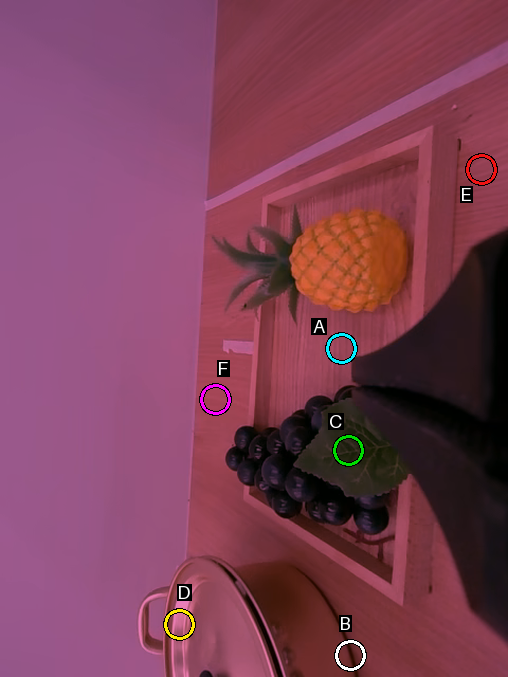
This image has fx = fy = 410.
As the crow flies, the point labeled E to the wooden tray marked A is 13.6 centimetres.
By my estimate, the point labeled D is 33.4 centimetres from the camera.
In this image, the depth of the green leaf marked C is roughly 22.0 centimetres.
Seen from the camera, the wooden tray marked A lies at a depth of 28.9 centimetres.
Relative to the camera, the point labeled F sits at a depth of 45.0 centimetres.
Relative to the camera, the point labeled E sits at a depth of 22.2 centimetres.
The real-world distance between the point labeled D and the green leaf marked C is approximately 23.9 centimetres.
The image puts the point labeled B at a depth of 27.7 centimetres.
